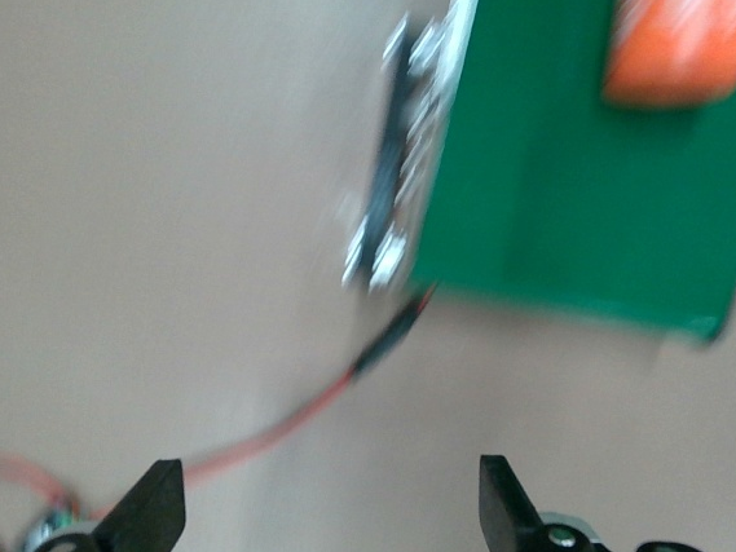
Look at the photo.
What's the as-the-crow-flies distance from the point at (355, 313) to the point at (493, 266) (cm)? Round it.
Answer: 10 centimeters or so.
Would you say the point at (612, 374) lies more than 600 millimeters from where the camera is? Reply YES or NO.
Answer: NO
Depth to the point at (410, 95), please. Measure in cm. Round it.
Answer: Looks like 23 centimeters.
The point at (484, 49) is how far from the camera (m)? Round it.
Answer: Depth: 0.21 meters.
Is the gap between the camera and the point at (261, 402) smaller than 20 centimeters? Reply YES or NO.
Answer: NO
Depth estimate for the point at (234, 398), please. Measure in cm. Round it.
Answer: 30 centimeters.
